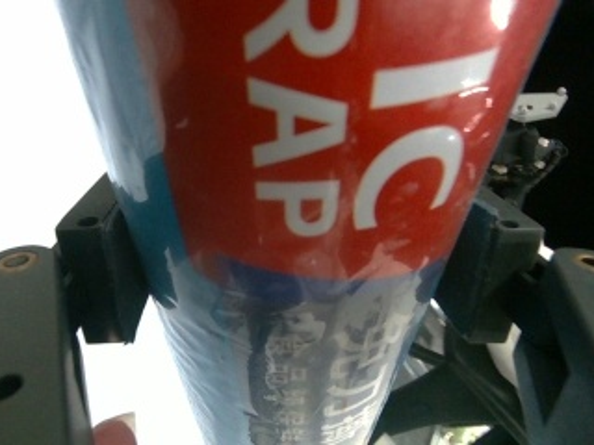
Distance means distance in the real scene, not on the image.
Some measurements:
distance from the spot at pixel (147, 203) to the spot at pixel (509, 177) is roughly thirty-five centimetres
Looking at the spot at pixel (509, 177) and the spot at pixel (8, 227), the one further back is the spot at pixel (509, 177).
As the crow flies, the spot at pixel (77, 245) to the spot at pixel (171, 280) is two centimetres.
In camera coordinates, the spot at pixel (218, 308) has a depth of seven centimetres.
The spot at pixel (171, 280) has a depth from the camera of eight centimetres.
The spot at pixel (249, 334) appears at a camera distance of eight centimetres.
